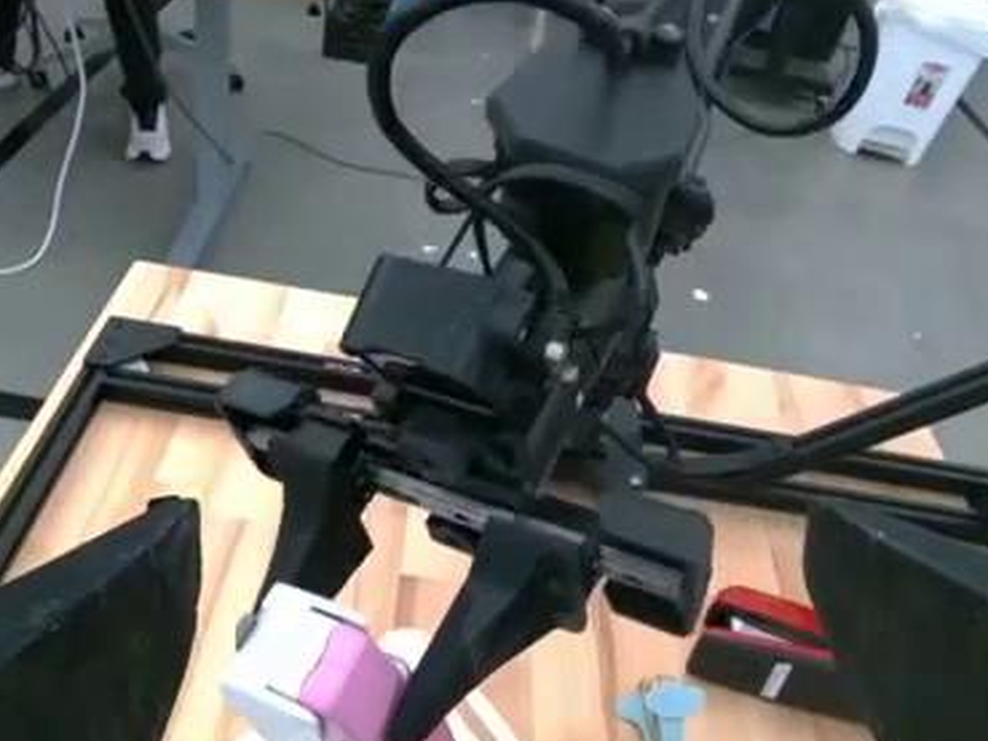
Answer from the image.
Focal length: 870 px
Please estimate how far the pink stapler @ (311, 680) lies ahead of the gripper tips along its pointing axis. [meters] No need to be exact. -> 0.10 m.
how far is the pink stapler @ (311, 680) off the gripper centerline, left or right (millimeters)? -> 45 mm to the left.
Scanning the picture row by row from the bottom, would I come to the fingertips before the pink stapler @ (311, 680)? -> No.
